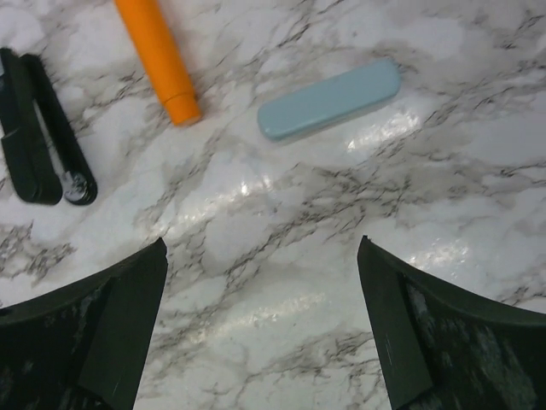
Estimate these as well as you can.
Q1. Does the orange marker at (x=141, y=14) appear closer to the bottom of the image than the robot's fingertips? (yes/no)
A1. No

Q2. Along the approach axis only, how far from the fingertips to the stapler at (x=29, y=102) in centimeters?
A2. 18.1 centimetres

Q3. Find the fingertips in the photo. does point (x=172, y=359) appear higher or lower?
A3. Lower

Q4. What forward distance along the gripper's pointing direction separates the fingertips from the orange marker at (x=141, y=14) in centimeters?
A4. 20.7 centimetres

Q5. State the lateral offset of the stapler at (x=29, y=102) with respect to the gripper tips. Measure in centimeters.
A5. Left: 21.1 centimetres

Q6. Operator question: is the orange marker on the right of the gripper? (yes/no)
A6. No

